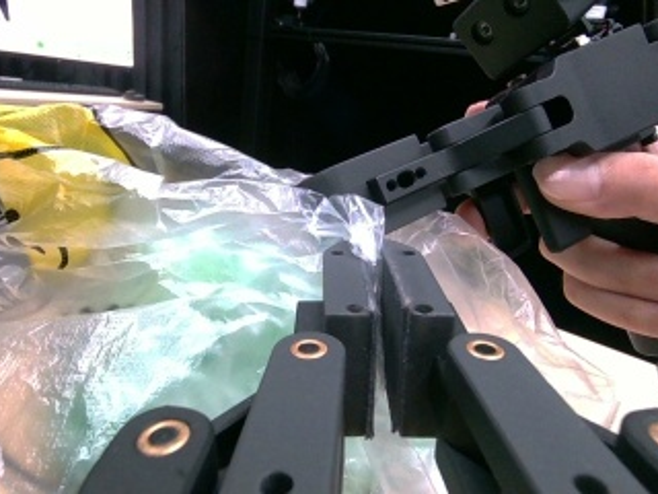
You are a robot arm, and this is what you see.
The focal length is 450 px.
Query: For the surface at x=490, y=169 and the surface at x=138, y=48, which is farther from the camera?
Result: The surface at x=138, y=48
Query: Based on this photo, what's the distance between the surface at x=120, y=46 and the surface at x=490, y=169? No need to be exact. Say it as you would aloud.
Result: Two hundred fifteen centimetres
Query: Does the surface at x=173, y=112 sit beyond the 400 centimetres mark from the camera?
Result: No
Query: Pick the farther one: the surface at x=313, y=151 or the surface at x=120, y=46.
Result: The surface at x=120, y=46
